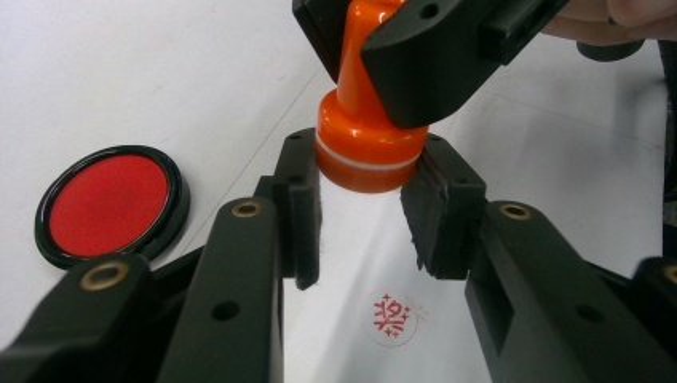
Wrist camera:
Give me the depth of the surface at column 29, row 246. (in inches) Just the number.
6.6
Distance from the surface at column 29, row 246 to the surface at column 11, row 181 in inches? Just the number.
1.9
Which has more distance from the camera: the surface at column 374, row 200 or the surface at column 134, row 50?
surface at column 134, row 50
Measure the surface at column 376, row 31 to the surface at column 126, row 55, straight line. (in inches) Just the number.
9.6
In this picture, how far from the camera is the surface at column 634, row 56 in inches? Just the number.
8.8
What is the distance between the camera and the surface at column 126, row 55 in inches? Just the number.
9.5
The surface at column 11, row 181 is how far from the camera in inches? Just the number.
7.4
